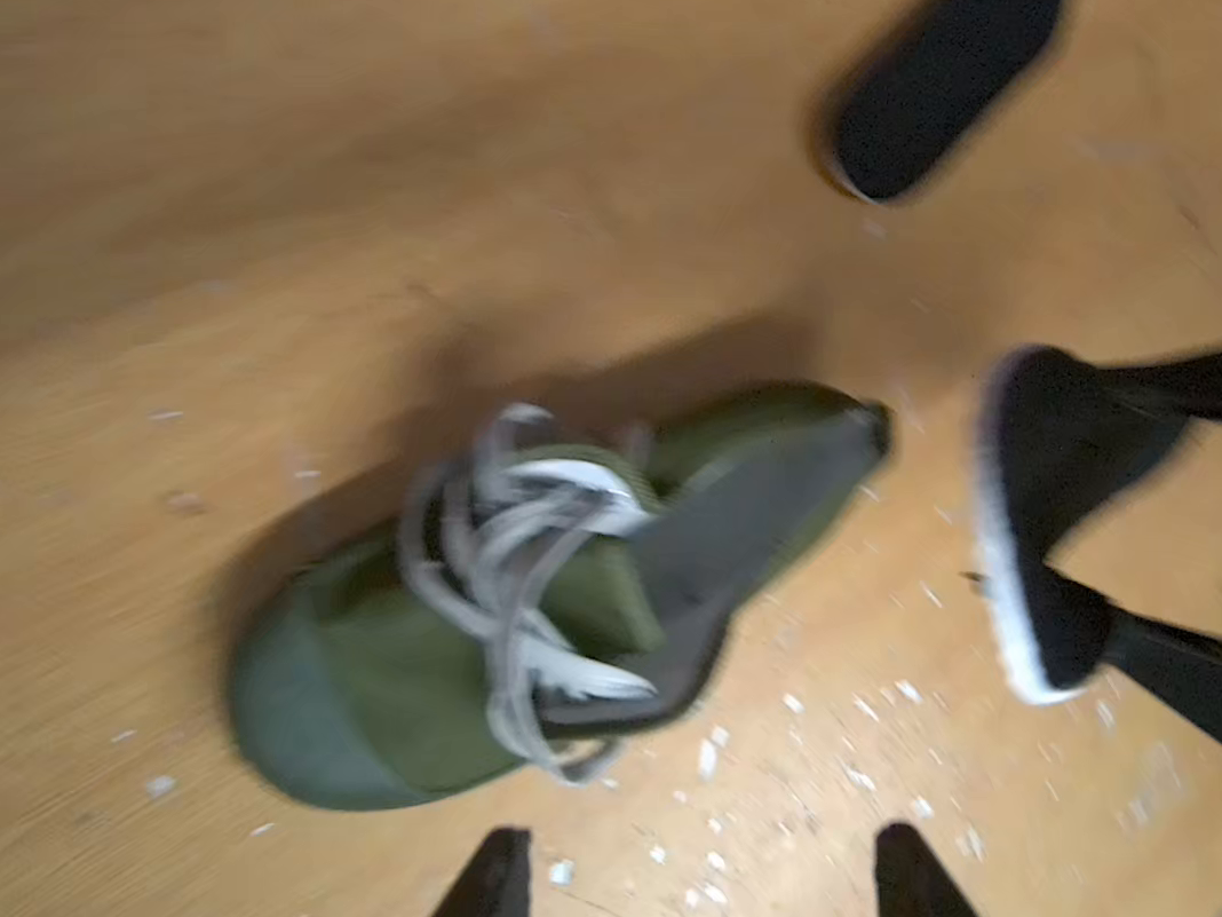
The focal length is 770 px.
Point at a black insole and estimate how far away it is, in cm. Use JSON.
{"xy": [975, 36], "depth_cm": 43.7}
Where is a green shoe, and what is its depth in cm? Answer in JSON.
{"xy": [487, 637], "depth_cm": 24.5}
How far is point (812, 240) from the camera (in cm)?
39.7
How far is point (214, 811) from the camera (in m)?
0.280
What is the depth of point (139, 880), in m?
0.270
